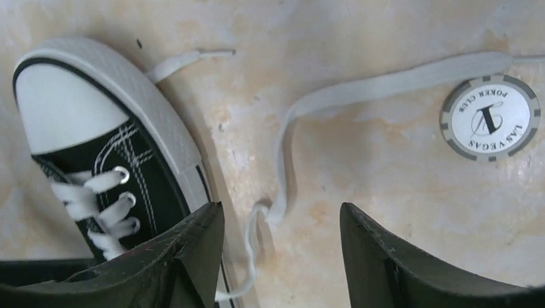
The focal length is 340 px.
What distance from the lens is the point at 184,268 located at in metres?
0.093

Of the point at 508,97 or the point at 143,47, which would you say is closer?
the point at 508,97

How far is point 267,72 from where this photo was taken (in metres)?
0.181

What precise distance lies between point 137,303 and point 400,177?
14.2cm

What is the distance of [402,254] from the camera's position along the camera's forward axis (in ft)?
0.285

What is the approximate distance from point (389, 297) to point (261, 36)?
140mm

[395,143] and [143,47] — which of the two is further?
[143,47]

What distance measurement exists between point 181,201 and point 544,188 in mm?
181

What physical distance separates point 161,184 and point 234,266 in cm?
7.6

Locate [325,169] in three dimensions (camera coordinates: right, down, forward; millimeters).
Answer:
(29, 8, 184)

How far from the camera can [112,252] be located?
0.592ft

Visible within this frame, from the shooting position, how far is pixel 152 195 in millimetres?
190

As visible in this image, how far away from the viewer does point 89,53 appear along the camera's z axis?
17.9 cm

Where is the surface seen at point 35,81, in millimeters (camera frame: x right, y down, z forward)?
(-122, -37, 182)

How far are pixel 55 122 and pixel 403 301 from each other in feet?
0.617

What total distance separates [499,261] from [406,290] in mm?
139

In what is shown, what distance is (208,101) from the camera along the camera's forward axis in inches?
7.72

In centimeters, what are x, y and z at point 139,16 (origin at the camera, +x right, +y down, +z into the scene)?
(-7.4, -7.7, 19.6)

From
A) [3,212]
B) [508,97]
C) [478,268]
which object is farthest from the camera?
[3,212]

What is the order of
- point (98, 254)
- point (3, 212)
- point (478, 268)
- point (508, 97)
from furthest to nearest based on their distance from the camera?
point (3, 212), point (98, 254), point (478, 268), point (508, 97)

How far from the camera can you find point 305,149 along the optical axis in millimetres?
185

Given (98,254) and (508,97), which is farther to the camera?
(98,254)

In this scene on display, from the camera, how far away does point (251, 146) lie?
19.5cm
